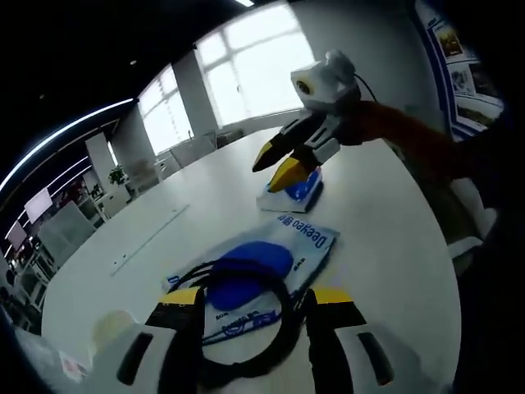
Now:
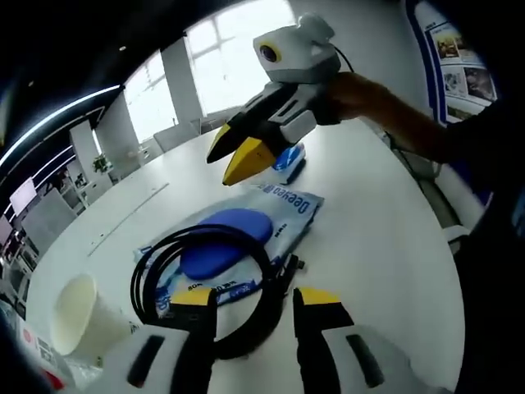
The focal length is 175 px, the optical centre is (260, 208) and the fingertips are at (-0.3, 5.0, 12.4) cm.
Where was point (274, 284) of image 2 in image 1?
[291, 314]
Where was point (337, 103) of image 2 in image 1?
[359, 130]
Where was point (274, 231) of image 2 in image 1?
[293, 265]
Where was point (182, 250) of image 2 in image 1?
[209, 283]
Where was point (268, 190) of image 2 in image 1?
[288, 222]
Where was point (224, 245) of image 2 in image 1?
[247, 280]
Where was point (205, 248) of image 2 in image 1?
[230, 282]
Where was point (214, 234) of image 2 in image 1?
[238, 268]
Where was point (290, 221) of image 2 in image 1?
[308, 255]
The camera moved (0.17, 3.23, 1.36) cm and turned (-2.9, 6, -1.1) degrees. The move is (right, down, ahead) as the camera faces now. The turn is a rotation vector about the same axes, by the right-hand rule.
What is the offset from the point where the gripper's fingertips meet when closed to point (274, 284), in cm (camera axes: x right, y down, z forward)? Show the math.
Same point in image 1: (291, 314)
Lens distortion: too large to triangulate
Estimated depth ≈ 13.3 cm
Right of the camera ≈ 1.1 cm
Down from the camera ≈ 6.2 cm
Offset = (right, down, depth) − fingertips = (1.1, 6.2, 13.3) − (-0.3, 5.0, 12.4) = (1.4, 1.2, 0.9) cm
Would the fingertips close on that exact spot? maybe
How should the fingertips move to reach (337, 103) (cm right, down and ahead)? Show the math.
Same point in image 1: (359, 130)
Lens distortion: too large to triangulate
Estimated depth ≈ 15.5 cm
Right of the camera ≈ 8.6 cm
Down from the camera ≈ -11.7 cm
Offset = (right, down, depth) − fingertips = (8.6, -11.7, 15.5) − (-0.3, 5.0, 12.4) = (8.9, -16.7, 3.1) cm
Would the fingertips close on that exact spot? no
